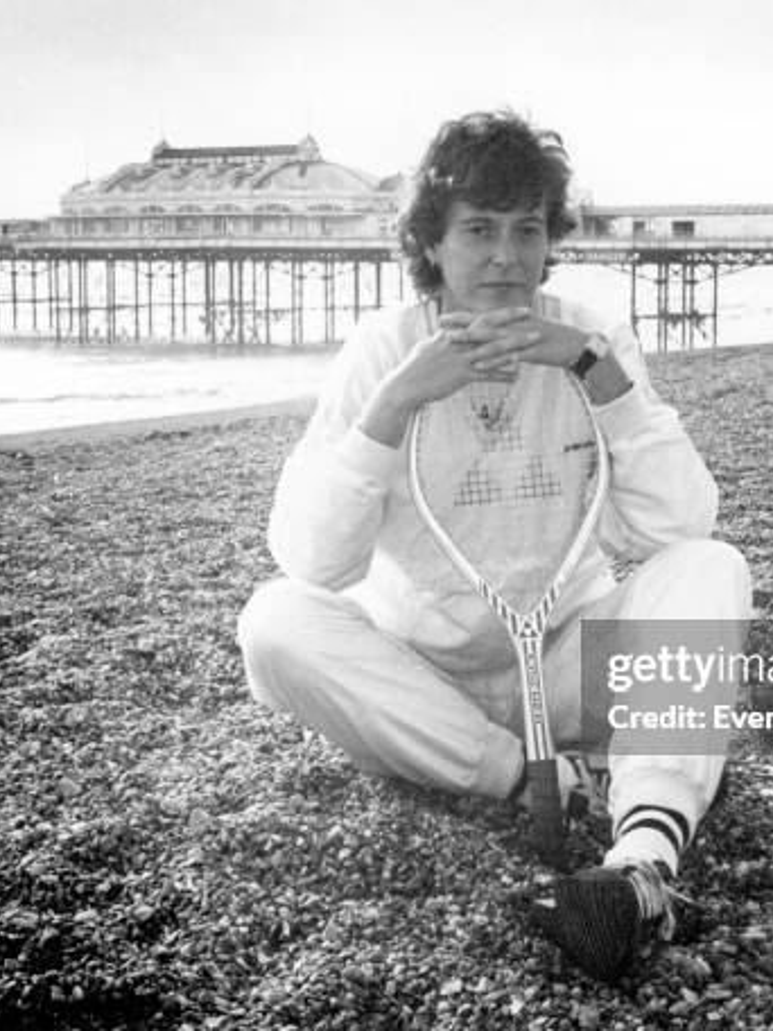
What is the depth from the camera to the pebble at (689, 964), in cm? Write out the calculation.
Edges: (666, 956), (711, 976)
Physical span parallel to the image plane ≈ 6.2 cm
Apparent span = √((711 − 666)² + (976 − 956)²) = 49 px
Focal length ≈ 1470 px
Depth = focal length × physical span / apparent span = 1470 × 6.2 / 49 = 186.0 cm
